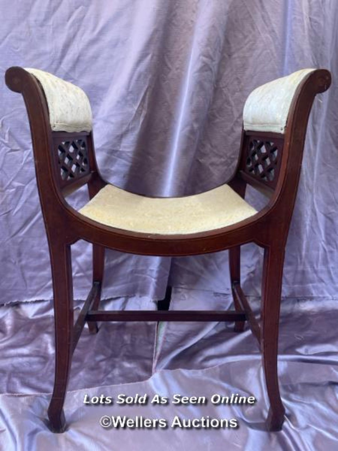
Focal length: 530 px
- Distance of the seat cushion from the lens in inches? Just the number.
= 43.7
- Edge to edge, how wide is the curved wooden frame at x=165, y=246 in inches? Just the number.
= 24.9
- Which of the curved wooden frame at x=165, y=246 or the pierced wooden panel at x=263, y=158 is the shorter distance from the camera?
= curved wooden frame
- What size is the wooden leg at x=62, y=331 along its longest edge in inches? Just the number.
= 13.8
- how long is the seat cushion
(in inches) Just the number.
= 14.1
